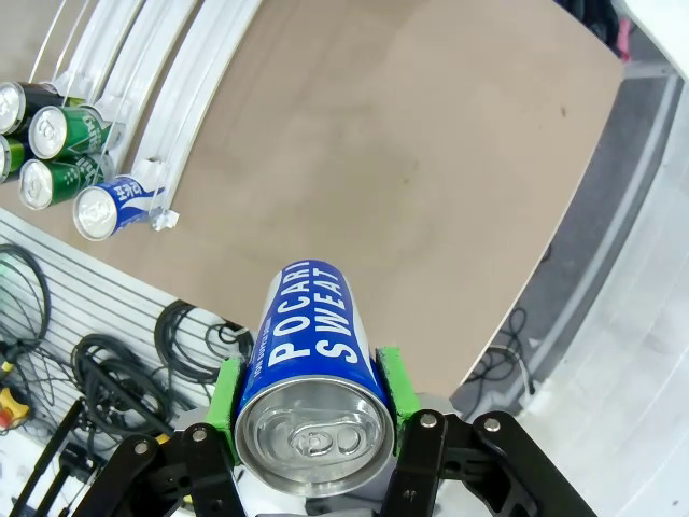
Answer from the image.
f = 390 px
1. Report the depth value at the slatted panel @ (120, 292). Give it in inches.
From the lens, the slatted panel @ (120, 292) is about 25.0 inches away.
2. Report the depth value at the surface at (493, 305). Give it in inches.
From the lens, the surface at (493, 305) is about 21.1 inches away.
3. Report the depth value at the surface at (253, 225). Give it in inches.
From the lens, the surface at (253, 225) is about 18.5 inches away.
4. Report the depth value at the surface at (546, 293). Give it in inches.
From the lens, the surface at (546, 293) is about 65.0 inches away.
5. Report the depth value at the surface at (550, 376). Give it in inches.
From the lens, the surface at (550, 376) is about 66.9 inches away.
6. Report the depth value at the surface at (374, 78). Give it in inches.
From the lens, the surface at (374, 78) is about 16.7 inches away.
